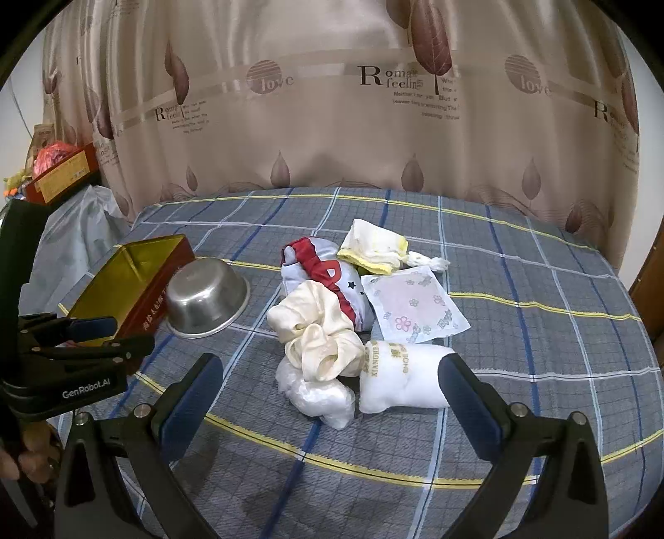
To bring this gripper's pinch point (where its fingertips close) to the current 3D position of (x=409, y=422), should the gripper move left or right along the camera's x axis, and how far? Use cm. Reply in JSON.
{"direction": "right", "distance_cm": 6.5}

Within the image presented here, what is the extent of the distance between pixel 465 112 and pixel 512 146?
0.12 m

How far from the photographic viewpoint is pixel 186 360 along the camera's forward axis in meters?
0.24

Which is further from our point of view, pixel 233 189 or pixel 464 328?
pixel 233 189

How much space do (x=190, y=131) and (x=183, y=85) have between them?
129 millimetres

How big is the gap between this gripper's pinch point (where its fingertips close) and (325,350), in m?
0.05

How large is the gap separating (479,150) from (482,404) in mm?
491

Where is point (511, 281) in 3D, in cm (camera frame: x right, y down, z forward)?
(25.6, 0.1, 29.9)

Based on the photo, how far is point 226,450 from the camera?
16.8 cm

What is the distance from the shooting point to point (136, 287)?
0.39 meters

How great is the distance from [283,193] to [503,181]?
0.47 m

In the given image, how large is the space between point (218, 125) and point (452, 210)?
53.6cm

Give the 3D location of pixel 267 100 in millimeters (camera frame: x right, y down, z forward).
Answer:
(-128, -369, 414)

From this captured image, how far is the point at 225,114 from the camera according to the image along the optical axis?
0.44m

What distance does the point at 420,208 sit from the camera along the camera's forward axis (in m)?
0.45

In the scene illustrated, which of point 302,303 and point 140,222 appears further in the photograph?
point 140,222

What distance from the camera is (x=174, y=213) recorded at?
55.6 cm

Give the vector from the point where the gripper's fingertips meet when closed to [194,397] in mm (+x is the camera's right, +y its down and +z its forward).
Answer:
(-50, 5, -55)

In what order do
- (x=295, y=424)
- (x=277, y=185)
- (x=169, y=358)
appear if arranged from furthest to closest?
1. (x=277, y=185)
2. (x=169, y=358)
3. (x=295, y=424)

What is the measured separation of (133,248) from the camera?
0.38 m

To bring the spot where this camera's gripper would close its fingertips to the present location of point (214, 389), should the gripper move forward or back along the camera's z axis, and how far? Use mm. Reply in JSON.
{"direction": "back", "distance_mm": 39}

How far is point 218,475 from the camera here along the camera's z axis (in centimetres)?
14.9

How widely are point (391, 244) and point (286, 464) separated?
240 mm

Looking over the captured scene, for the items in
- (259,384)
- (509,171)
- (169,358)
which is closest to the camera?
(259,384)

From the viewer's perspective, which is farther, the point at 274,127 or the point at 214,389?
the point at 274,127

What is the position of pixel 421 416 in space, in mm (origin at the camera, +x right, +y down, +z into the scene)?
(77, 115, 187)

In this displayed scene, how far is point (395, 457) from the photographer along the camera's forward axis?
6.37 inches
